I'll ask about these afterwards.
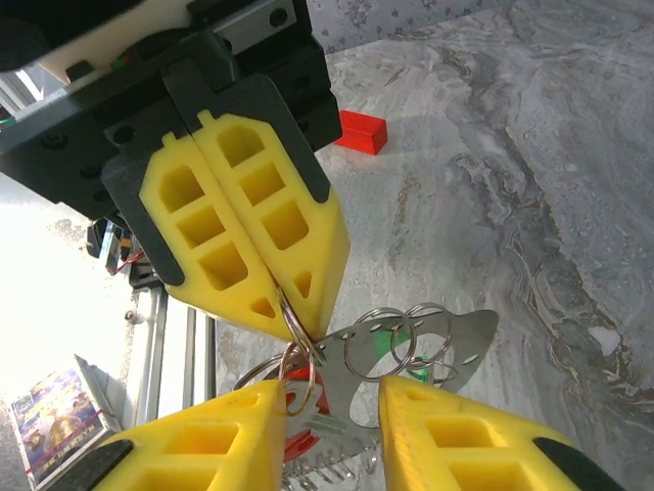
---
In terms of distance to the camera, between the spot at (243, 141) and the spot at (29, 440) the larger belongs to the spot at (29, 440).
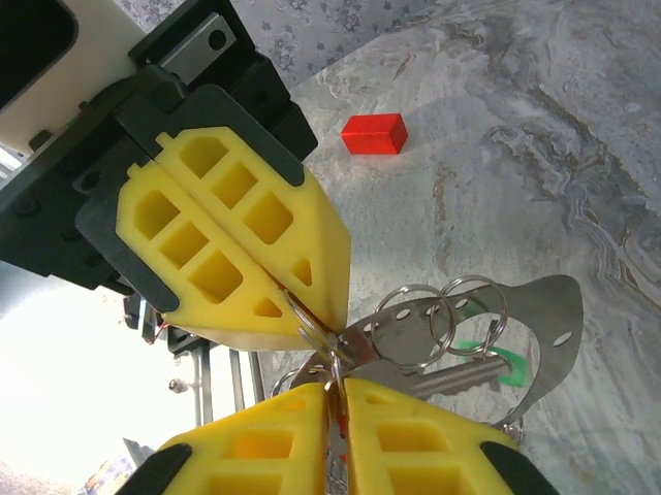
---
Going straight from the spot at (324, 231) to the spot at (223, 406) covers 27.0 centimetres.
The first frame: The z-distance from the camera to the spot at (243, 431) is 6.8 centimetres.
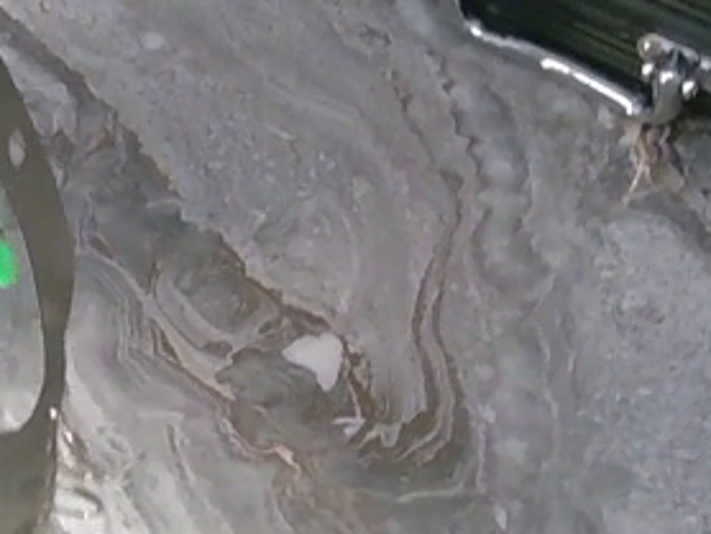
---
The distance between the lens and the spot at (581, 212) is 36.8 centimetres.
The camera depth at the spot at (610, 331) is 33.8 centimetres.
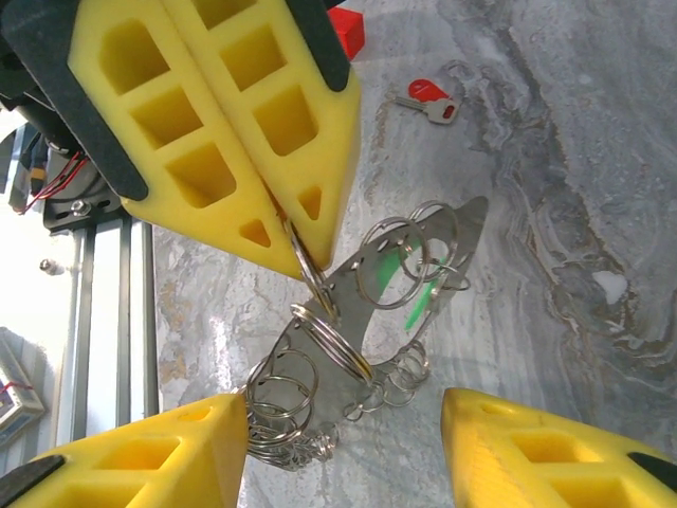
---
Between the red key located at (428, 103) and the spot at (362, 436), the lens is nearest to the spot at (362, 436).
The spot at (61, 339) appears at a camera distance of 28.6 centimetres.
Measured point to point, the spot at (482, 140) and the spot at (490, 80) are 6.5 centimetres apart.
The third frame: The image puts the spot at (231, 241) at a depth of 36.3 centimetres.
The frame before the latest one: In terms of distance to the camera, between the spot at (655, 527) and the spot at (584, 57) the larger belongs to the spot at (584, 57).
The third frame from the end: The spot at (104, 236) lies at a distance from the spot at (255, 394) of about 24.2 centimetres.
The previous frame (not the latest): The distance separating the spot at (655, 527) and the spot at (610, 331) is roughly 6.7 centimetres.
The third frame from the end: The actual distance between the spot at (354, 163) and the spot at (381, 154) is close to 3.0 centimetres.
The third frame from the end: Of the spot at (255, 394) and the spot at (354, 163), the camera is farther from the spot at (354, 163).
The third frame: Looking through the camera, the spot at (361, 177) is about 38.1 centimetres away.
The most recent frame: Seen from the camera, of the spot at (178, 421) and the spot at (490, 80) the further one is the spot at (490, 80).
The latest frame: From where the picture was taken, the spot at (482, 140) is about 31.5 centimetres away.
